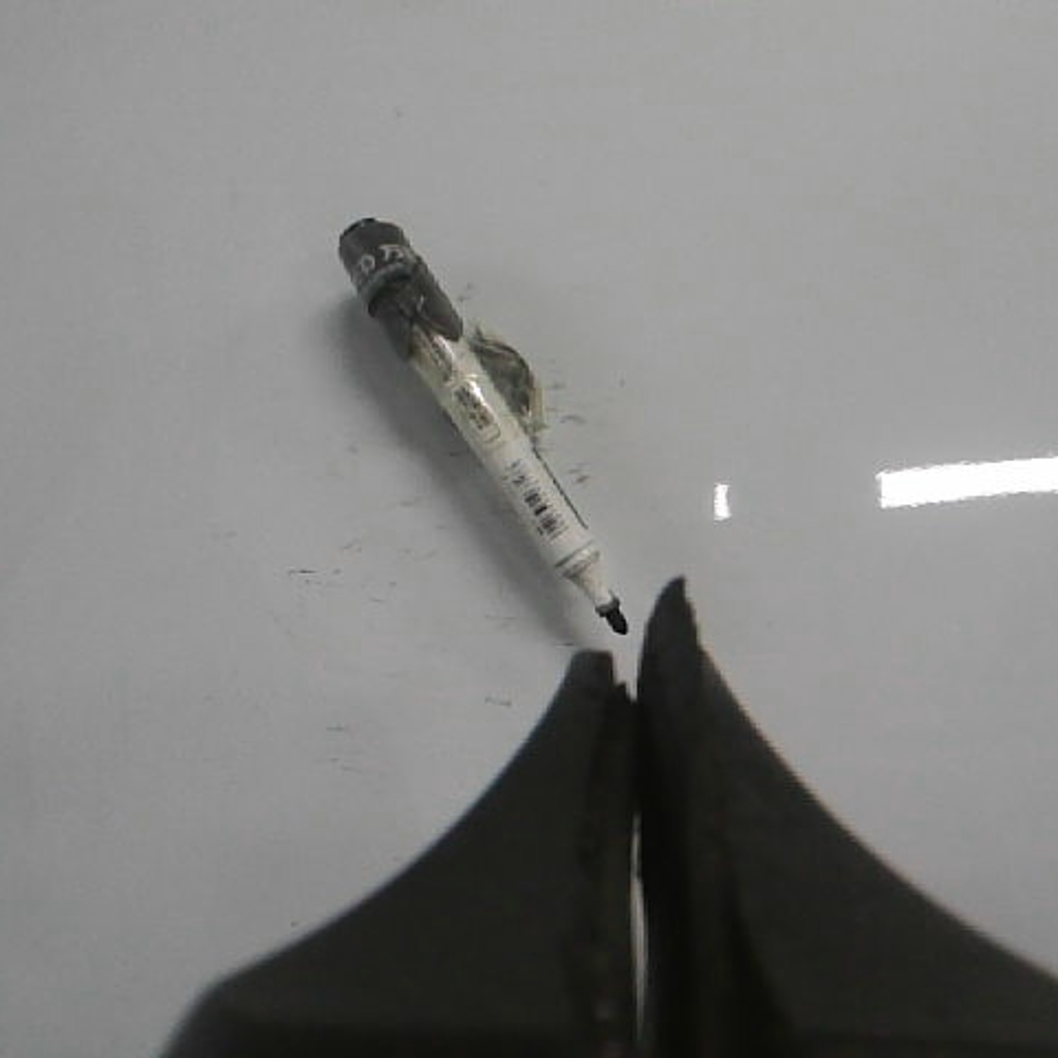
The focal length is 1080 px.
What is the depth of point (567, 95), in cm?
33.5
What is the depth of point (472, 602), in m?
0.322
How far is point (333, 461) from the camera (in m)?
0.325
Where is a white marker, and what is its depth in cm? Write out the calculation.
Location: (395, 285)
Edges: (355, 223), (622, 633)
Apparent size = √((622 - 355)² + (633 - 223)²) = 489 px
Physical size ≈ 13.7 cm
Depth = focal length × physical size / apparent size = 1080 × 13.7 / 489 = 30.3 cm
